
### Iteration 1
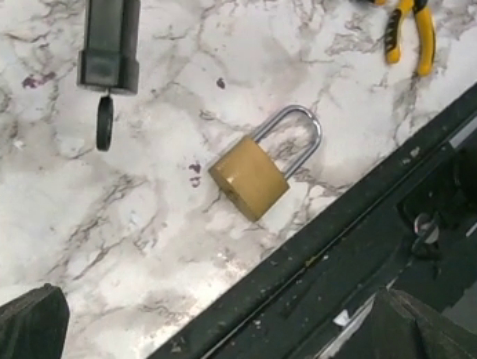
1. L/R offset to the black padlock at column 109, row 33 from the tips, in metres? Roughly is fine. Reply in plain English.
The arm's lateral step to align the jaws with the black padlock at column 109, row 33 is 0.06 m left.

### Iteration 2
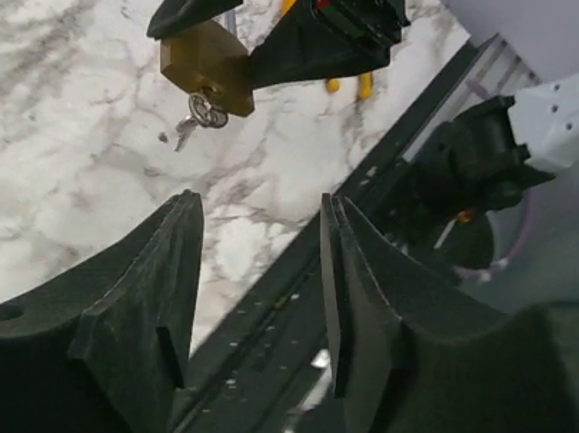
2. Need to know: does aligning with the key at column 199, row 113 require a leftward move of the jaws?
yes
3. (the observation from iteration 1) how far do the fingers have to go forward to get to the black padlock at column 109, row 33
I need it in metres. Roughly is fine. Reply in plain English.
Looking down the gripper's axis, the fingertips are behind the black padlock at column 109, row 33 by 0.15 m.
